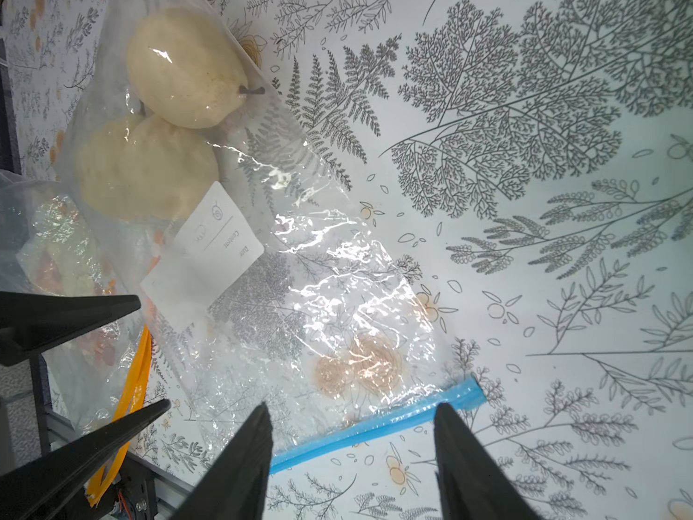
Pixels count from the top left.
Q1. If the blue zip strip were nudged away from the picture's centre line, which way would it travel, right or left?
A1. Right

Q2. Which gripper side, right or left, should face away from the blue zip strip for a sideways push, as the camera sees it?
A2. Left

